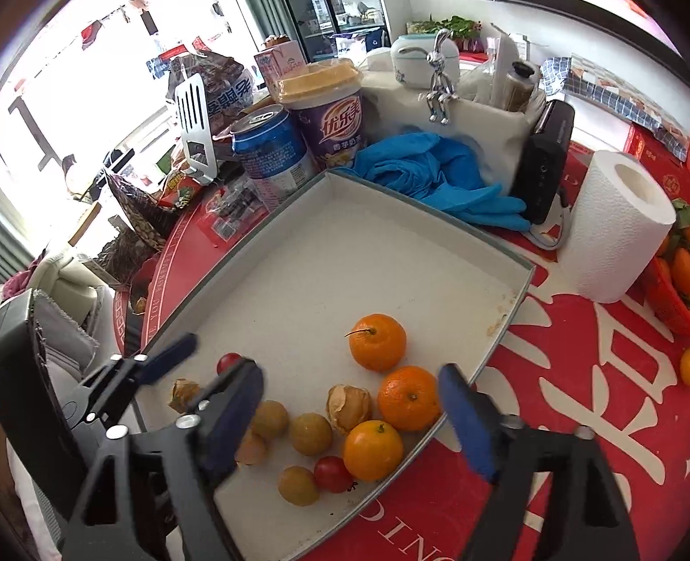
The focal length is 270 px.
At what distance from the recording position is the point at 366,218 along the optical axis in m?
0.247

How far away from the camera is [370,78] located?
0.233 meters

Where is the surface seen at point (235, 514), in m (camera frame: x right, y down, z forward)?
(-0.082, 0.168, 0.130)

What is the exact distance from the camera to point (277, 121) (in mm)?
197

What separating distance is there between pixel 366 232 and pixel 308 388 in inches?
5.51

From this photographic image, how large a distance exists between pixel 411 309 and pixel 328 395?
84 mm

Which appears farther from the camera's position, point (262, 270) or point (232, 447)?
point (262, 270)

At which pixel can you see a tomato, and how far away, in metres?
(332, 474), 0.124 metres

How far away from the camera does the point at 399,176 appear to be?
0.742 feet

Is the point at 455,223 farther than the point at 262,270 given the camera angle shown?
No

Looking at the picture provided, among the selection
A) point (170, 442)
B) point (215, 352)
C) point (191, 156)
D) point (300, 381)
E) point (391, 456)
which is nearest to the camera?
point (170, 442)

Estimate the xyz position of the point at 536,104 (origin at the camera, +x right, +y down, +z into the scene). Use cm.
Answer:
(16.9, -16.1, 16.0)

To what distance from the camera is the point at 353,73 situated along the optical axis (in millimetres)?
188

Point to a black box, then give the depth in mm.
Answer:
(545,165), 155 mm

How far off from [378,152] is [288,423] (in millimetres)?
238

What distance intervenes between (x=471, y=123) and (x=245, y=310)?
0.813ft

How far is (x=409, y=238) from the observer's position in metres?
0.224

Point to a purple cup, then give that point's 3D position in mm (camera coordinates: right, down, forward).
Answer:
(334, 121), at (-10, -144, 215)

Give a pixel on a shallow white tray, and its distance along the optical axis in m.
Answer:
(347, 257), 0.229 m

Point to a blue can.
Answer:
[270, 156]

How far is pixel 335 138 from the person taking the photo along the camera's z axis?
23.2 centimetres

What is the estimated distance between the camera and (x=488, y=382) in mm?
150

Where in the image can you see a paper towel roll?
(616,226)
